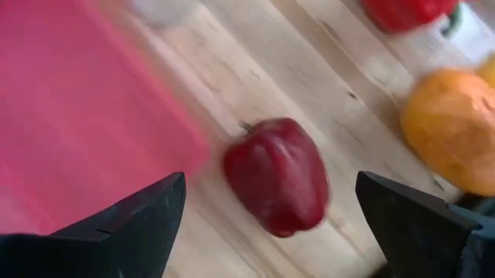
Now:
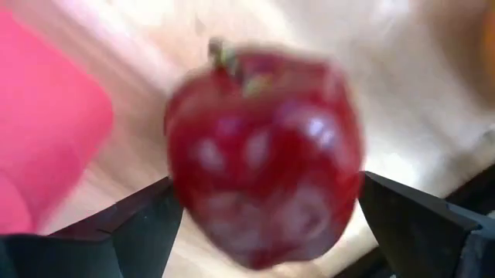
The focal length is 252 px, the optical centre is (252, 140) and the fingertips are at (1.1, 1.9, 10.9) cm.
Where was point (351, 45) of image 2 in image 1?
[335, 122]
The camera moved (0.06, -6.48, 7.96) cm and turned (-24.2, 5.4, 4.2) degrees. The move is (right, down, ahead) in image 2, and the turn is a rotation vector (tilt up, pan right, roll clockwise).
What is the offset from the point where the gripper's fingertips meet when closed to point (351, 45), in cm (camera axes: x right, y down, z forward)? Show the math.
Same point in image 1: (335, 122)
Lens distortion: small
Without the rotation = (335, 122) rotated by (24.2, -5.4, -4.2) degrees = (313, 0)
Shift in y = 0 - 45 = -45 px
Pixels from centre = 0 - 140 = -140 px
Depth = (focal length * move down - pixels from centre * move ahead) / shift = (252 * (-6.48) - (-140) * 7.96) / (-45) = (-1632.96 - (-1114.4)) / (-45) = -518.56 / (-45) = 11.5 cm
Right of the camera = (x - centre x) * depth / focal length = (351 - 252) * 11.5 / 252 = 4.5 cm
Down from the camera = (y - centre y) * depth / focal length = (45 - 140) * 11.5 / 252 = -4.3 cm
From the fingertips = (right, down, depth) - fingertips = (4.5, -4.3, 11.5) - (1.1, 1.9, 10.9) = (3.4, -6.2, 0.6) cm
Between the fingers? no
